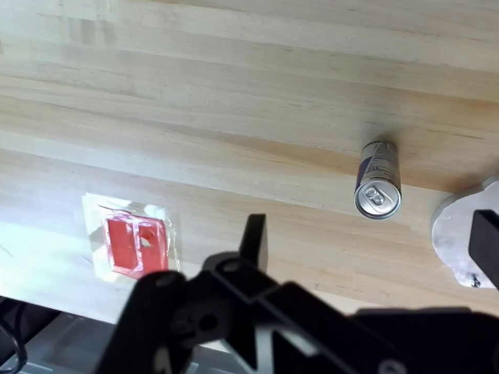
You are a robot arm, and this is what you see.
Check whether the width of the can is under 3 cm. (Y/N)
N
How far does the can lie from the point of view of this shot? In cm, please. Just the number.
43.7
